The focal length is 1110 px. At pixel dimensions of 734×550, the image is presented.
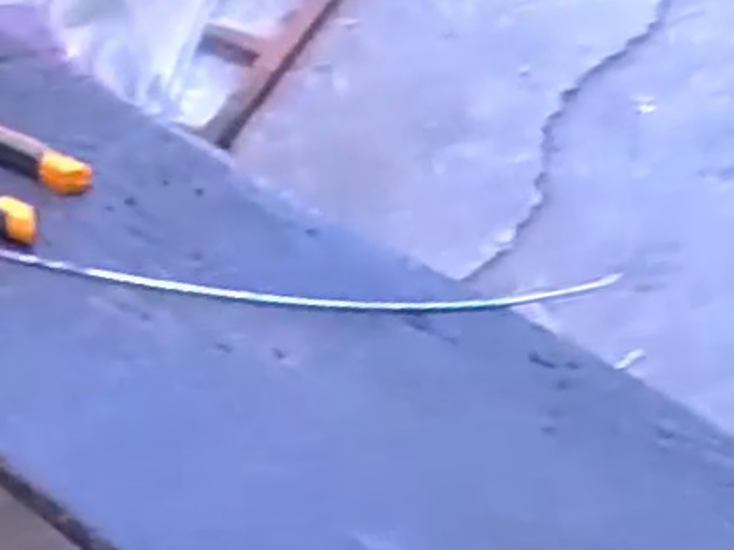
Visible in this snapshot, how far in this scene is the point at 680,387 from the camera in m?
1.182

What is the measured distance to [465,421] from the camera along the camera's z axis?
582mm

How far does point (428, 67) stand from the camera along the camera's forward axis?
55.17 inches

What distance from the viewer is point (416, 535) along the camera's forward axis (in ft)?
1.748

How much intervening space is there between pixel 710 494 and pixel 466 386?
0.402 ft

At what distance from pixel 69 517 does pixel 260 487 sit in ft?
0.310

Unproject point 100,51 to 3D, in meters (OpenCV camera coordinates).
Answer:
(-0.279, -0.235, 1.150)

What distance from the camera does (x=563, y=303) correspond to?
1.229m

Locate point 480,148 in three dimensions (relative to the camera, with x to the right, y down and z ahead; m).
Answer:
(0.118, -0.139, 1.318)

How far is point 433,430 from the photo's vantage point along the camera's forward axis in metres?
0.574

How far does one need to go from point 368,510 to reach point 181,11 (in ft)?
3.013

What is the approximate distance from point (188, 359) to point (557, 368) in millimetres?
194

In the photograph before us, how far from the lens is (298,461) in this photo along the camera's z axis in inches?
21.56

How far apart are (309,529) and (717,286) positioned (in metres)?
0.829

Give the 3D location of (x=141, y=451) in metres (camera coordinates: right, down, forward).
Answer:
(-0.112, 0.088, 0.542)

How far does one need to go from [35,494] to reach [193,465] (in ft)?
0.262

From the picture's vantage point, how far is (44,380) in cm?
55.9

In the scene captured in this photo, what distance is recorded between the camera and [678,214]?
1.309 meters
